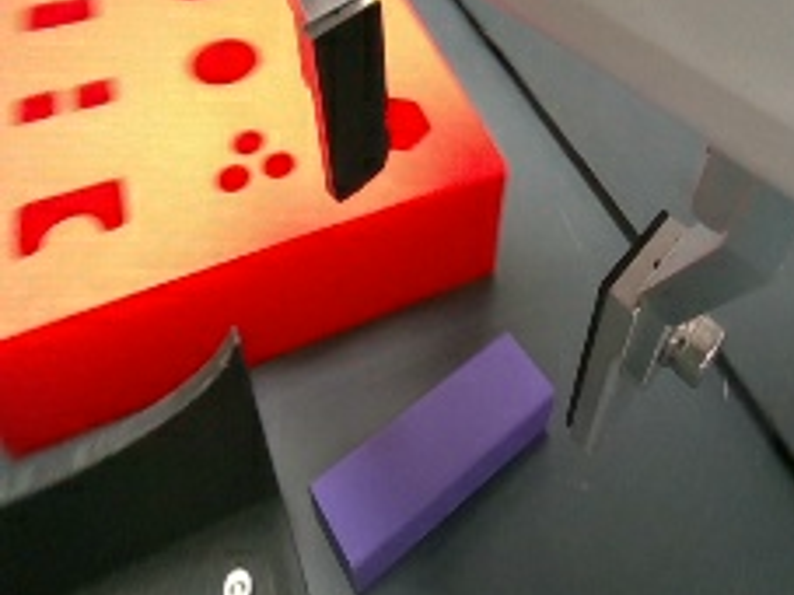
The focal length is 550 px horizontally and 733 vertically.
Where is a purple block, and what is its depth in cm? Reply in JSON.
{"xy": [390, 491], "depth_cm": 20.4}
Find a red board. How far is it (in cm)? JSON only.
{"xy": [162, 190], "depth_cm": 23.1}
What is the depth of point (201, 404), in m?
0.17
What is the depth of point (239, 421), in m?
0.18
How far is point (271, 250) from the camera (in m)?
0.22
